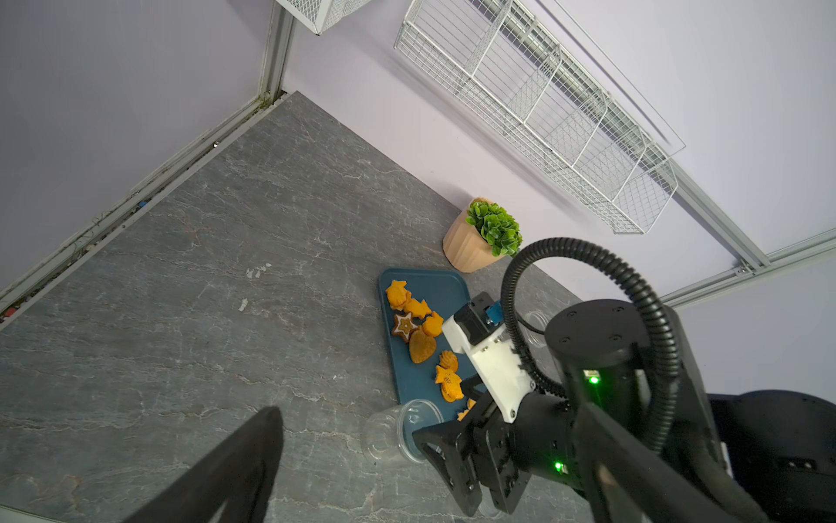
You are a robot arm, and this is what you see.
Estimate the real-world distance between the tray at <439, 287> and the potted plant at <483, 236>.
13.7 cm
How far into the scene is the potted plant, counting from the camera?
57.2 cm
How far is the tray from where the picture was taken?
62.1 cm
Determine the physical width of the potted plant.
16.3 cm
